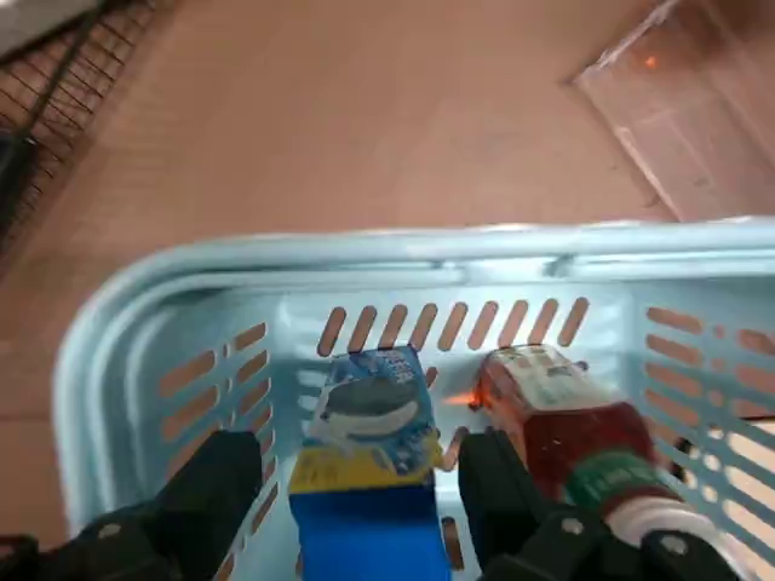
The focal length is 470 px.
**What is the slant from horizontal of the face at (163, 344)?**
82°

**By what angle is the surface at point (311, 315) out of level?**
4°

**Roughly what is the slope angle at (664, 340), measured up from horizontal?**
84°

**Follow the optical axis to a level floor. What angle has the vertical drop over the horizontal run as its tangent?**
83°

